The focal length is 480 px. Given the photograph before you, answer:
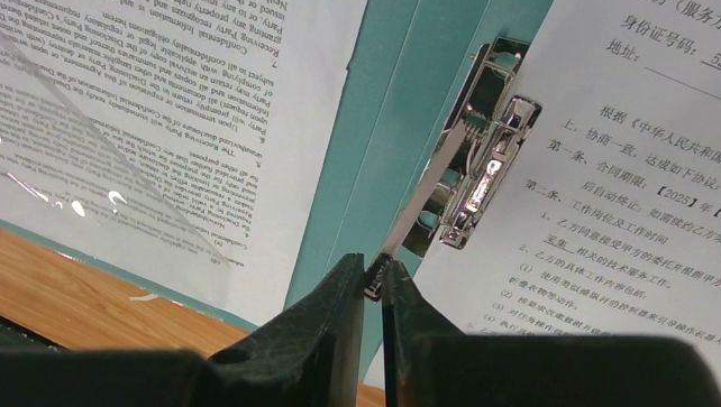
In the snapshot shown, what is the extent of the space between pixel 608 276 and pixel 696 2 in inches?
4.03

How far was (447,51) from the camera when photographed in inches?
6.17

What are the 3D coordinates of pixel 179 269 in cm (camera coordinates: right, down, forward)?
(-9.6, 3.5, 26.2)

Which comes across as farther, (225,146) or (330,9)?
(225,146)

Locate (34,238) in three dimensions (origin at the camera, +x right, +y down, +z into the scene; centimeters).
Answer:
(-18.3, 2.0, 28.1)

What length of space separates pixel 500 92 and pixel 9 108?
217 mm

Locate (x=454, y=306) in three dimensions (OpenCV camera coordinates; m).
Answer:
(0.043, 0.047, 0.216)

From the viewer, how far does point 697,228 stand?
16.4 cm

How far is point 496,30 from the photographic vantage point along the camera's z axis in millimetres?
149

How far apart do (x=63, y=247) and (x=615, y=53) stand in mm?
287

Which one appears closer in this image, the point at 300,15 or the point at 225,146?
the point at 300,15

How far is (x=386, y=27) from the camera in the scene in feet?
0.518

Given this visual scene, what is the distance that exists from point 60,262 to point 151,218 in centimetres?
9.1

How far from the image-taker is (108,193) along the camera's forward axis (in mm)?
243

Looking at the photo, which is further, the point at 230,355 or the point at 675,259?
the point at 675,259

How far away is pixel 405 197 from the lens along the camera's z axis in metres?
0.196

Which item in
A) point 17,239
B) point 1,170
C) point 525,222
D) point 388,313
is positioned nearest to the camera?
point 388,313

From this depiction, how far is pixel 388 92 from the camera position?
171 millimetres

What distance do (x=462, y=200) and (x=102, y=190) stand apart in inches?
6.90

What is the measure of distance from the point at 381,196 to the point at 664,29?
113 mm

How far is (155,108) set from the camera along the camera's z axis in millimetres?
204

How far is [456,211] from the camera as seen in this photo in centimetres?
18.5

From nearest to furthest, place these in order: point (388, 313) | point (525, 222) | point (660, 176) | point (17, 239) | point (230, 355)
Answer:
point (230, 355) → point (388, 313) → point (660, 176) → point (525, 222) → point (17, 239)
